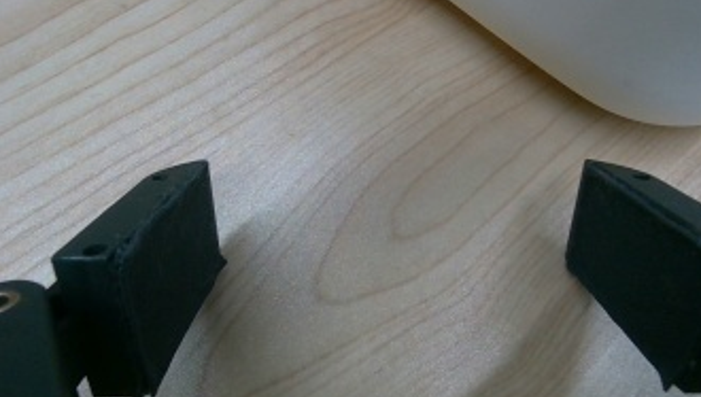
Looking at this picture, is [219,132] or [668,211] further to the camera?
[219,132]

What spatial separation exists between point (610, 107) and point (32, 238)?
140 mm

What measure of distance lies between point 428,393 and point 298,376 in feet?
0.091

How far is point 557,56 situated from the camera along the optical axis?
11.0 cm

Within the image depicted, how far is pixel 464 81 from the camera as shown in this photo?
129 millimetres

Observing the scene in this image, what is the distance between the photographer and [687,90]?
98 mm

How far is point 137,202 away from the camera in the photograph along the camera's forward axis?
77mm

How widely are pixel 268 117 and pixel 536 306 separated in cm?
8.2

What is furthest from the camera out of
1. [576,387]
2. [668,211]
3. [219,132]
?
[219,132]

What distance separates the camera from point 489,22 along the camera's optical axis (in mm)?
123

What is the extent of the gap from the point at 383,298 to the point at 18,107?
10.8 cm

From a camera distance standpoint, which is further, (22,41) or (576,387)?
(22,41)

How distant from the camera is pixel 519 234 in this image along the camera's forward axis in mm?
111

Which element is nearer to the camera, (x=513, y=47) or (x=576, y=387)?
(x=576, y=387)

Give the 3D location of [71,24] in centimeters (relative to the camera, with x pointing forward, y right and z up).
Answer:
(13.7, -8.1, 5.1)

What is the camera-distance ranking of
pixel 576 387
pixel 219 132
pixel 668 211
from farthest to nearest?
pixel 219 132, pixel 576 387, pixel 668 211

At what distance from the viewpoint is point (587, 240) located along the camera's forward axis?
3.65 inches

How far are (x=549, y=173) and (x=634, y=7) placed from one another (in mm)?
46

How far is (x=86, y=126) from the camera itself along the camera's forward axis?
0.122m

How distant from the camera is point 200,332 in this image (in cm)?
10.1

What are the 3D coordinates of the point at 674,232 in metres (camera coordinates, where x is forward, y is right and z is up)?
(0.070, 0.051, -0.005)

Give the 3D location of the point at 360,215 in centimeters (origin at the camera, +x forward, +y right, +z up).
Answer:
(11.3, 0.2, -0.4)

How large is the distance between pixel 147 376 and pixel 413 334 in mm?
55
